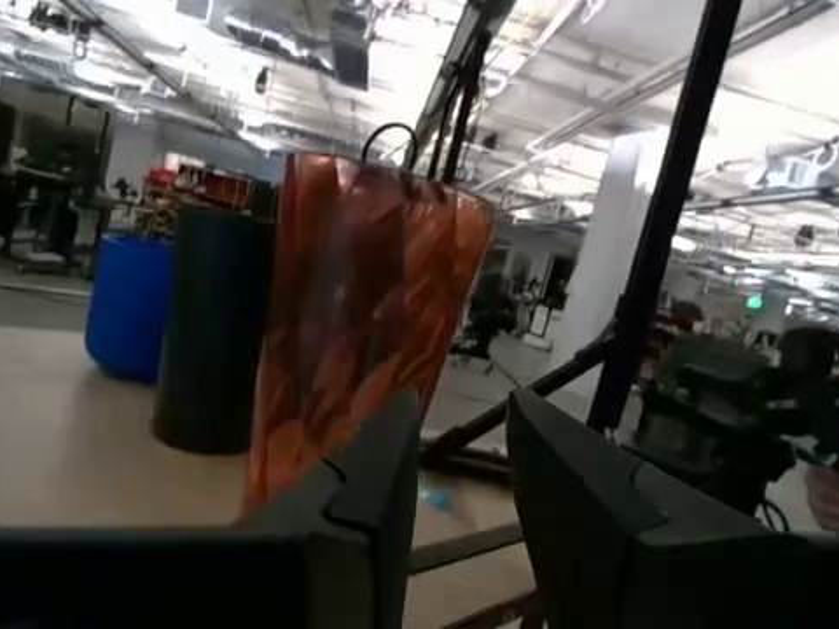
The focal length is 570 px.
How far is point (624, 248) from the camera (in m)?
5.07
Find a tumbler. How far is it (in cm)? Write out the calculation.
Position in the image: (364, 297)
Edges: (265, 330), (446, 354)
Apparent span = √((446 - 265)² + (354 - 330)²) = 183 px
Real span ≈ 7.1 cm
Depth = focal length · real span / apparent span = 570 · 7.1 / 183 = 22.1 cm
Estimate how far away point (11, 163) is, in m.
5.22
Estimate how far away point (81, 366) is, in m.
0.39
